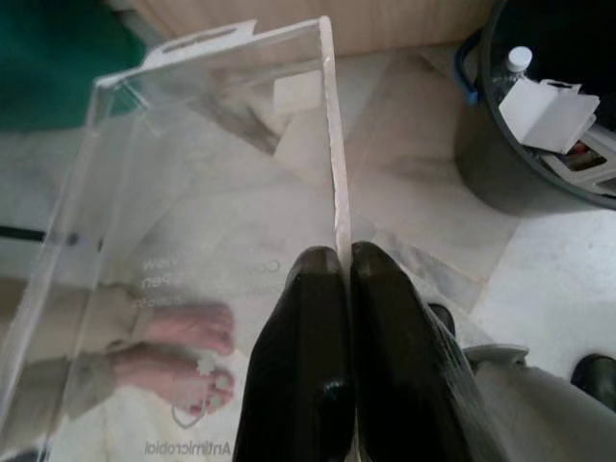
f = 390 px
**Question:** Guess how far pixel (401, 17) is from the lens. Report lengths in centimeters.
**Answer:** Pixel (401, 17) sits about 50.4 cm away.

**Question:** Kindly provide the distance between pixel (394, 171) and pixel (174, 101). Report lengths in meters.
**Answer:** ~0.572 m

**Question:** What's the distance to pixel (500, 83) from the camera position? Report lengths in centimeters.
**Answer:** I'd say 55.8 cm.

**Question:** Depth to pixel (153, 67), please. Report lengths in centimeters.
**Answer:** The camera is 16.3 cm from pixel (153, 67).

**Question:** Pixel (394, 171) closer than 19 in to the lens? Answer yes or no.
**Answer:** no

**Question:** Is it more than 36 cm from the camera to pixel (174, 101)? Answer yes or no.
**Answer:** no

